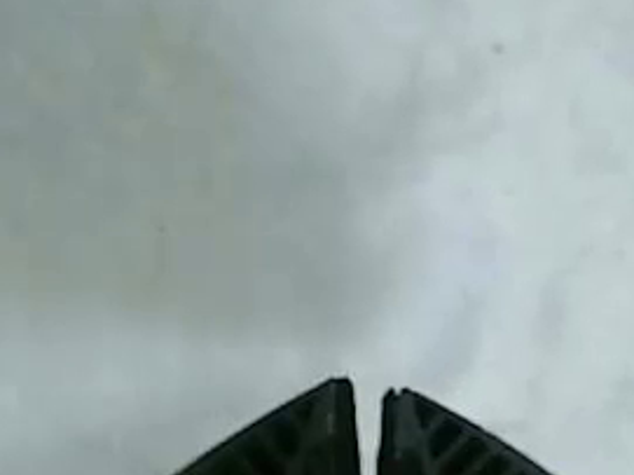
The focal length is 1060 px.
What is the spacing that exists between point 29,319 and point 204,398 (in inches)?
1.00

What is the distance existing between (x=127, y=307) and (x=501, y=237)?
0.165ft

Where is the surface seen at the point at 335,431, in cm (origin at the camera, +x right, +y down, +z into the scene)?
(0.2, 2.2, 11.8)

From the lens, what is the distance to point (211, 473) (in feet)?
0.363

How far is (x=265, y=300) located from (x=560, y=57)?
4.9 cm

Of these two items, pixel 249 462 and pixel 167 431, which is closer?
pixel 249 462

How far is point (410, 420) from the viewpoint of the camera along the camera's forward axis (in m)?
0.120

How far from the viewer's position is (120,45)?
0.133 m

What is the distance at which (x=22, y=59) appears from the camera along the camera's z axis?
0.134m

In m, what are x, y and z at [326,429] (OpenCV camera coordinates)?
(0.001, 0.021, 0.117)

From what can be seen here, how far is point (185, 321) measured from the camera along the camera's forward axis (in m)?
0.143

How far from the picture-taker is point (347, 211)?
13.8 centimetres

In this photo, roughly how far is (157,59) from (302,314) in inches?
1.49

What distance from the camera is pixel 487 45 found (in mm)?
131

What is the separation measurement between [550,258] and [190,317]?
4.8 centimetres

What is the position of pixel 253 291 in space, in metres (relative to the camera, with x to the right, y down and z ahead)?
(-0.008, 0.007, 0.141)

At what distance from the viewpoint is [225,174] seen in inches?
5.39

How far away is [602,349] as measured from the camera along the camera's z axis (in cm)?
14.1
